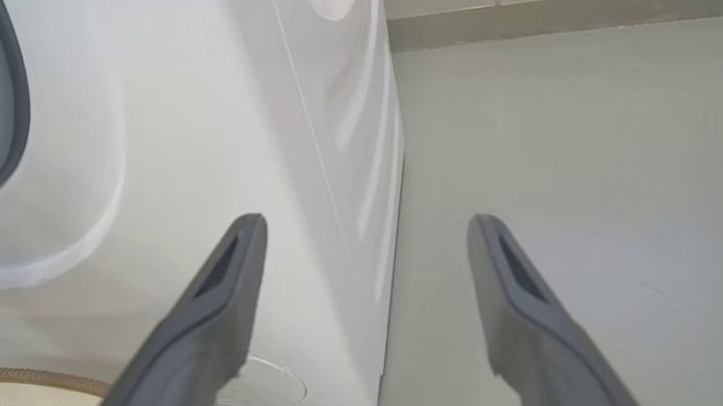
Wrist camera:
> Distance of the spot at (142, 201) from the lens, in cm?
It's about 30.6 centimeters away.
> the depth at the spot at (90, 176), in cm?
Maybe 32.0 centimeters.
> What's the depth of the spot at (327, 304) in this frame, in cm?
That's 36.2 centimeters.
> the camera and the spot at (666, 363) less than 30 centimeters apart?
No
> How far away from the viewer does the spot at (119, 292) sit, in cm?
It's about 38.1 centimeters away.
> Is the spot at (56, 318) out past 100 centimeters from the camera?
No
